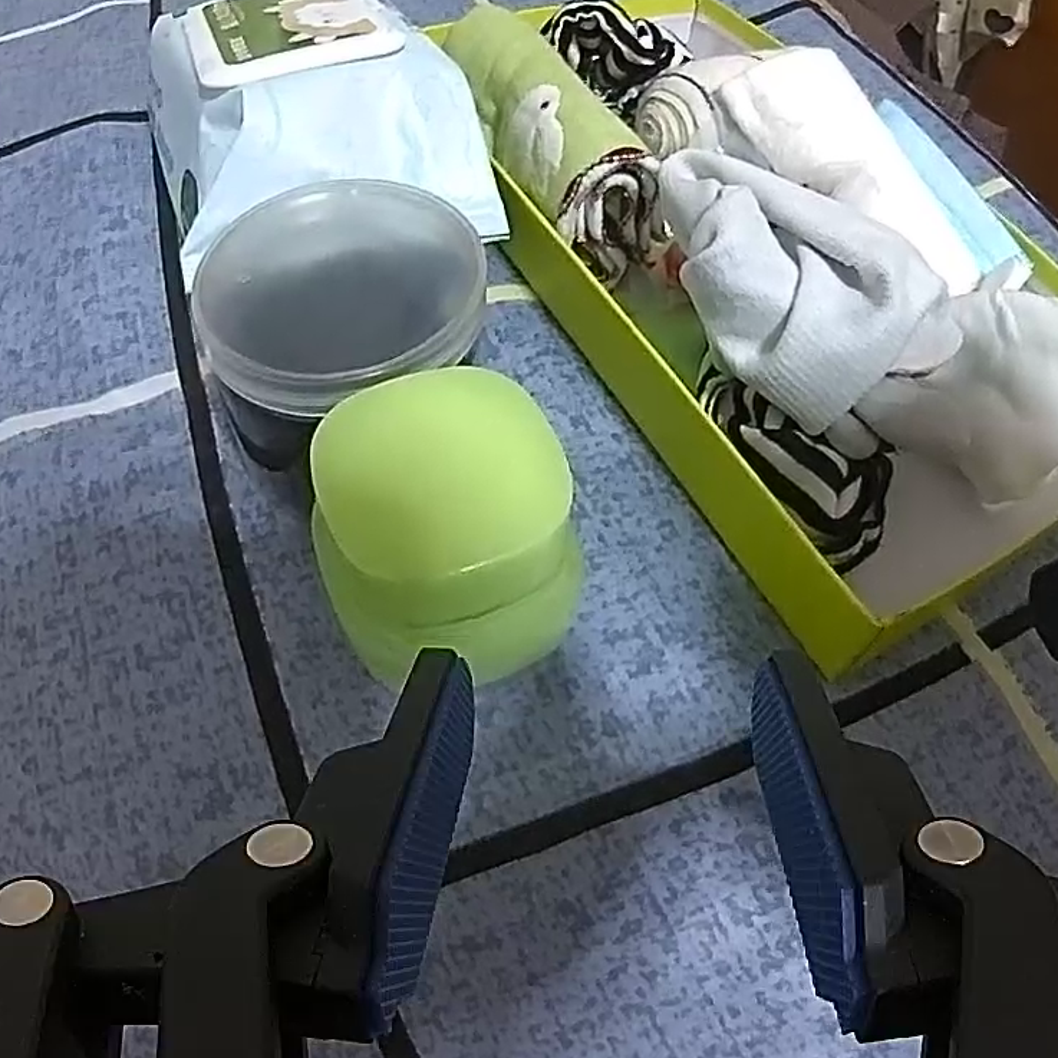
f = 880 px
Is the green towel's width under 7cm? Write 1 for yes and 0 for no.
1

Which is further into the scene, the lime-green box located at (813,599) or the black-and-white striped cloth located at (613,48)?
The black-and-white striped cloth

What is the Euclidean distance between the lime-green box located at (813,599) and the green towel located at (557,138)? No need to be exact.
Around 15cm

